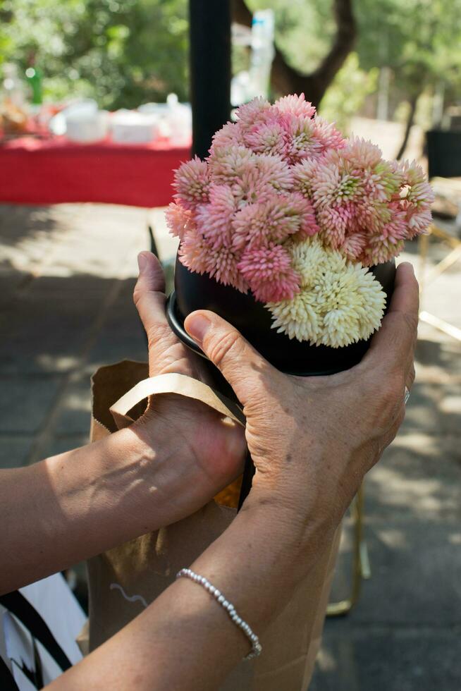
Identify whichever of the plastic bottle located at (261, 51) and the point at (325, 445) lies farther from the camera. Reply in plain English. Between the plastic bottle located at (261, 51) and the point at (325, 445), the object deeper in the scene is the plastic bottle located at (261, 51).
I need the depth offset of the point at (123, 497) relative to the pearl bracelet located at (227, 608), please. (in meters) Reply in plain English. Relative to the camera, the point at (123, 497) is deeper than the pearl bracelet located at (227, 608) by 0.106 metres.
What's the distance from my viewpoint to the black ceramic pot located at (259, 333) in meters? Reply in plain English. From where the picture was taken, the black ceramic pot located at (259, 333) is about 0.712 metres away.
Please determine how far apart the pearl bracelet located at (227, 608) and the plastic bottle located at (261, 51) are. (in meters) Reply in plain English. The distance from the pearl bracelet located at (227, 608) to the plastic bottle located at (261, 51) is 2.281 metres.
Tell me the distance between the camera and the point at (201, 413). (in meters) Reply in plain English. The point at (201, 413) is at a depth of 0.744 metres.
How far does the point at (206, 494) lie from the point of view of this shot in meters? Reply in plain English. The point at (206, 494) has a depth from the camera of 0.740 metres.
